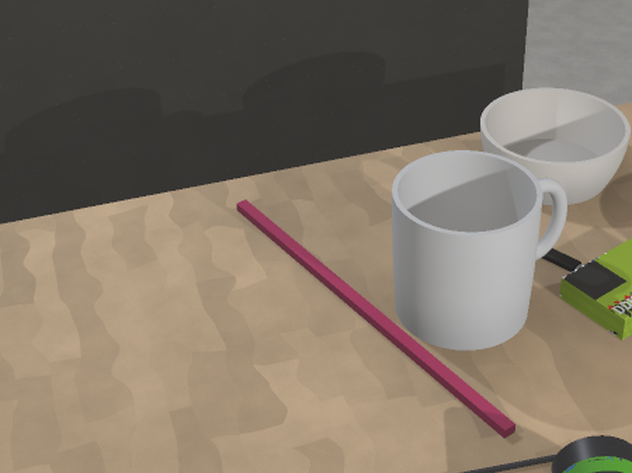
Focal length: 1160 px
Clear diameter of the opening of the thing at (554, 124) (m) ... 0.11 m
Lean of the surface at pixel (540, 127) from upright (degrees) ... 21°
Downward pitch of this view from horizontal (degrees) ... 37°
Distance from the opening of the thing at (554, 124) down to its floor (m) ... 0.04 m
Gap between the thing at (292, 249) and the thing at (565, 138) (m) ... 0.16 m
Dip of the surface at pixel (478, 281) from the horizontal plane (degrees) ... 89°
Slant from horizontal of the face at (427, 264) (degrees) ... 89°
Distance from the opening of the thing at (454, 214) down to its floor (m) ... 0.09 m
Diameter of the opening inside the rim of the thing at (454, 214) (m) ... 0.09 m
